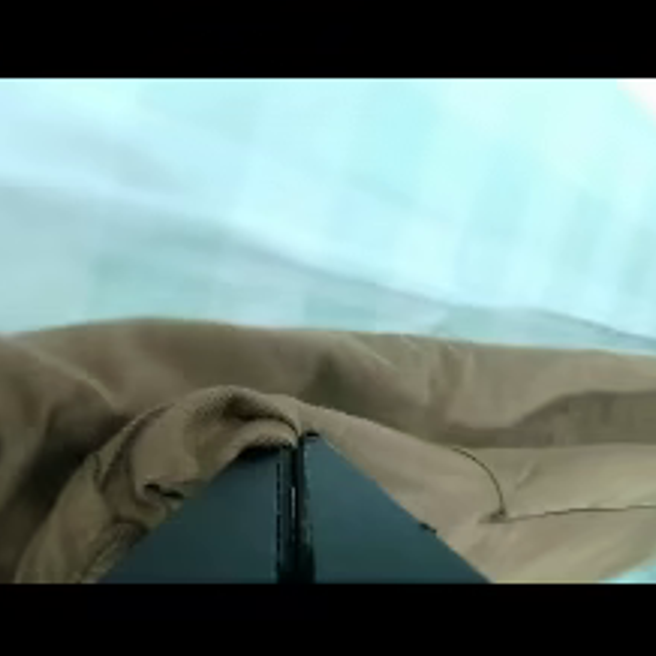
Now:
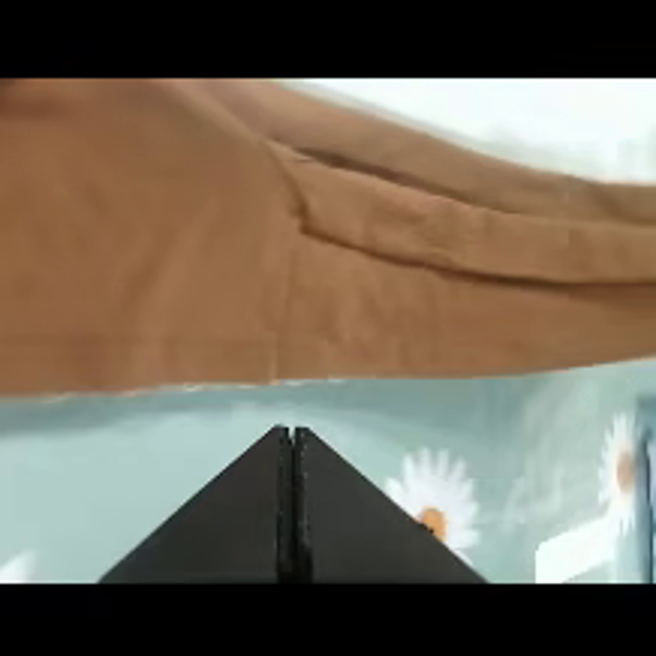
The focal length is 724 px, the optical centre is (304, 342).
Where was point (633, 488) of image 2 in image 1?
out of view
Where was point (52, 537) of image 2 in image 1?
out of view
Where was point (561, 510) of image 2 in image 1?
out of view
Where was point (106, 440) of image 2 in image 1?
out of view
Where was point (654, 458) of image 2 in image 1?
out of view
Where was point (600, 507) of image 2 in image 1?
out of view
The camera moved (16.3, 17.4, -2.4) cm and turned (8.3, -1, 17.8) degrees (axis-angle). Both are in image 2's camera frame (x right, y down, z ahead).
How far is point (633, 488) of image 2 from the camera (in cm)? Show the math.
Match in image 1: out of view, so can't triangulate
Depth by eye ~ 71.0 cm
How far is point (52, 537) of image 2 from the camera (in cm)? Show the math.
Match in image 1: out of view, so can't triangulate
Depth by eye ~ 30.9 cm
